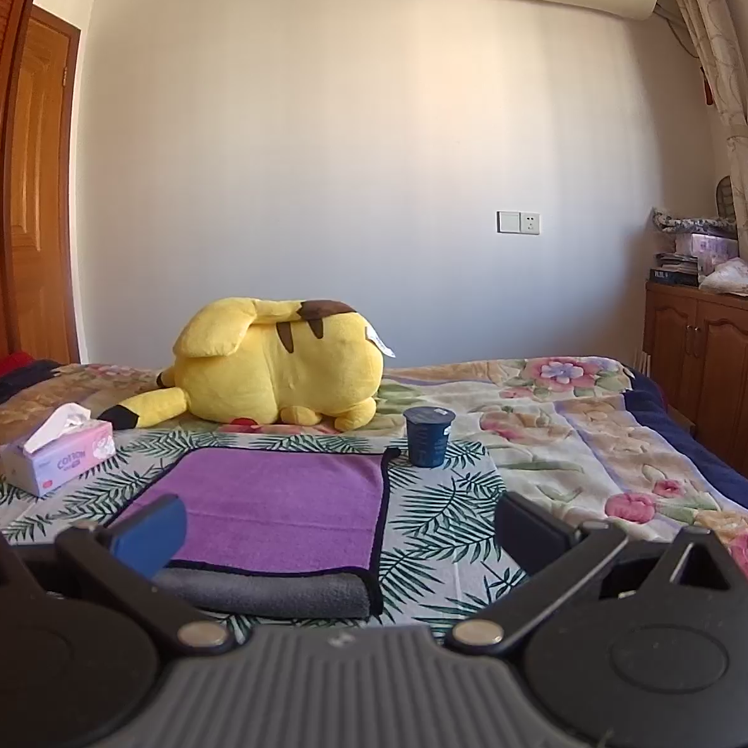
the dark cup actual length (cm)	8.0
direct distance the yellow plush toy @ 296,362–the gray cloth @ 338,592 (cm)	51.1
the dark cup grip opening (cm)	5.2
